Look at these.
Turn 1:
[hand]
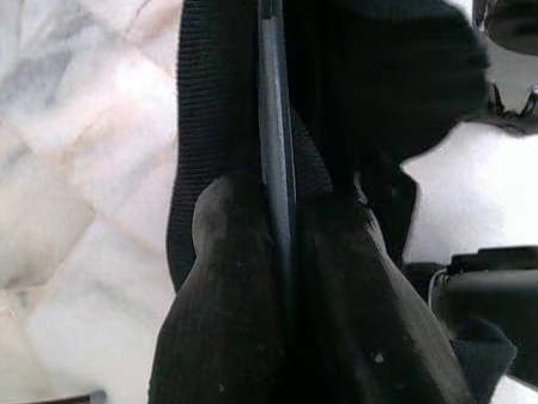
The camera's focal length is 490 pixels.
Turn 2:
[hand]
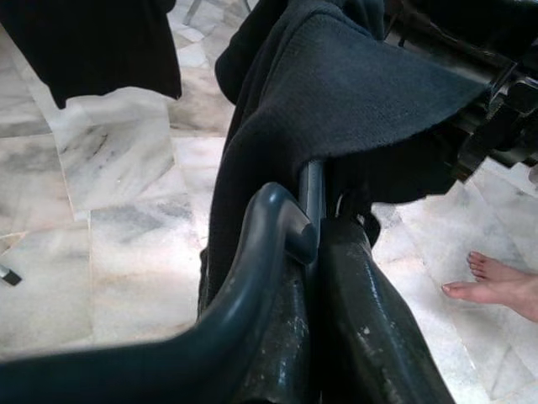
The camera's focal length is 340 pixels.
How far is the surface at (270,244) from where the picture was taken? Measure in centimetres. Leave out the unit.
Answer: 6.6
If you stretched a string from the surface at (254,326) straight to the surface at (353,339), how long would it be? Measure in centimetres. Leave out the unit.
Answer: 2.0
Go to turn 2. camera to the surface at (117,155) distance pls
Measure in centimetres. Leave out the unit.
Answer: 104.7
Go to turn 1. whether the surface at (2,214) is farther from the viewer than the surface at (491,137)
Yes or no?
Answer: yes
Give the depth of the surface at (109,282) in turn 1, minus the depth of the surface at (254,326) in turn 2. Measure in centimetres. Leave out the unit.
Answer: 78.5
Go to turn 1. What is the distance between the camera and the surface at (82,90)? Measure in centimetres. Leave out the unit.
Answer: 88.7
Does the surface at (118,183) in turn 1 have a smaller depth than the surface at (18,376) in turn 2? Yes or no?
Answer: no
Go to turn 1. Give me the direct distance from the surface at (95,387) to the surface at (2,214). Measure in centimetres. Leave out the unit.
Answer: 37.0
